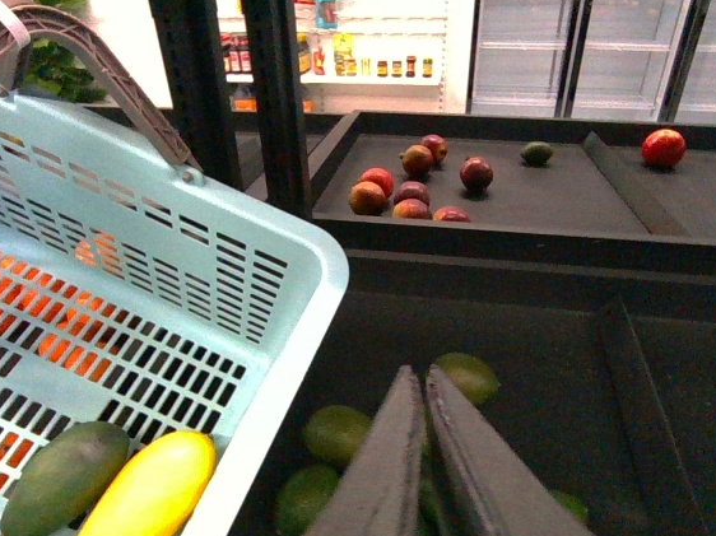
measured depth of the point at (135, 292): 19.5 inches
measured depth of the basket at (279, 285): 15.1 inches
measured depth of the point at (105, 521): 13.9 inches
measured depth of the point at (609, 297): 30.6 inches
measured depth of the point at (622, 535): 19.8 inches
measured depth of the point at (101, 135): 13.5 inches
